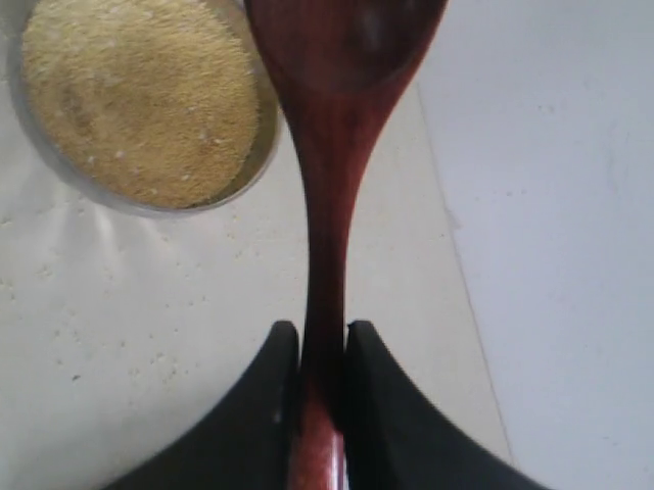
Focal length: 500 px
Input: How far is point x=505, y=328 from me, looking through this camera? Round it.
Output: Close to 47 centimetres.
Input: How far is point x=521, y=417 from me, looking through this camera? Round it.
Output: Close to 48 centimetres.
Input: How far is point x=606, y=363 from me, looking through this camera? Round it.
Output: Close to 41 centimetres.
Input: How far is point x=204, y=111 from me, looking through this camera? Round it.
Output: Close to 29 centimetres.
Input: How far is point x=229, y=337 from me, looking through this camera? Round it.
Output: Close to 32 centimetres.
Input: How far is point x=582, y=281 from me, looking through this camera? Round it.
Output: Close to 41 centimetres.
